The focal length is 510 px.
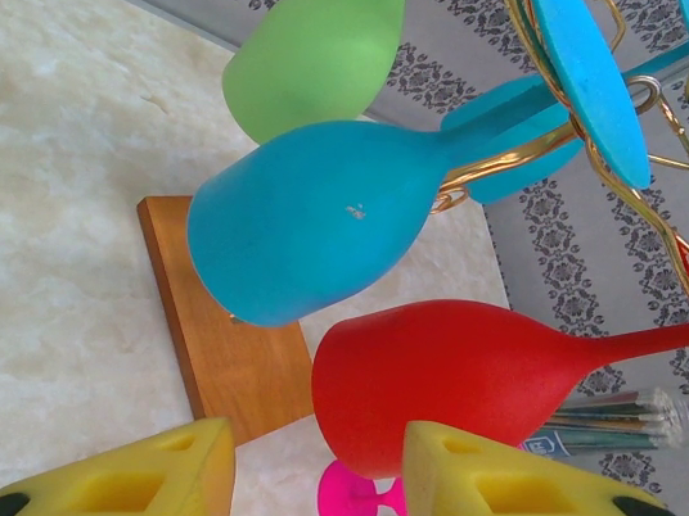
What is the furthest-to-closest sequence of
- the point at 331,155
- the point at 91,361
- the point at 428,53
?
the point at 428,53, the point at 91,361, the point at 331,155

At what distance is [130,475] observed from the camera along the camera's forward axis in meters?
0.069

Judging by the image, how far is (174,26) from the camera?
20.69 inches

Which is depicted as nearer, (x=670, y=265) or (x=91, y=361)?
(x=91, y=361)

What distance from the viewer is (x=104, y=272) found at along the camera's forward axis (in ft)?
1.239

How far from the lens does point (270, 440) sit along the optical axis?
0.428m

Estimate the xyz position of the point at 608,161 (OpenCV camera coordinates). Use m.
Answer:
(0.068, -0.025, 0.134)

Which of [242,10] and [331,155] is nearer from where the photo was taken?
[331,155]

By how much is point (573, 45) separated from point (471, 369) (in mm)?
120

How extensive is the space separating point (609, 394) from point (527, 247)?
0.333 metres

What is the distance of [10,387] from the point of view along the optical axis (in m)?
0.308

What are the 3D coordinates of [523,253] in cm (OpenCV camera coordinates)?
(31.2, -0.8, 90.1)

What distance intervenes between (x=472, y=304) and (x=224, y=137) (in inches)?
14.60

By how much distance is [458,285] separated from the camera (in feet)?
2.420

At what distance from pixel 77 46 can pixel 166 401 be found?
31.8 cm

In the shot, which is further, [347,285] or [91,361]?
[91,361]

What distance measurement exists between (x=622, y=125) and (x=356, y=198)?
0.085 m

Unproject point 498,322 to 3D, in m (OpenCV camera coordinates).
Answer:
(0.063, 0.027, 0.213)

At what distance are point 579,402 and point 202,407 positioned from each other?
1.567 ft

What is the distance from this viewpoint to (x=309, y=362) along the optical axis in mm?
461

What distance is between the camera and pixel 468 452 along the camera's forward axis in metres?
0.078

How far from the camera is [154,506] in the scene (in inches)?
2.37

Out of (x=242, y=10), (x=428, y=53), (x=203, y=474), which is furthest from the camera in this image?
(x=428, y=53)
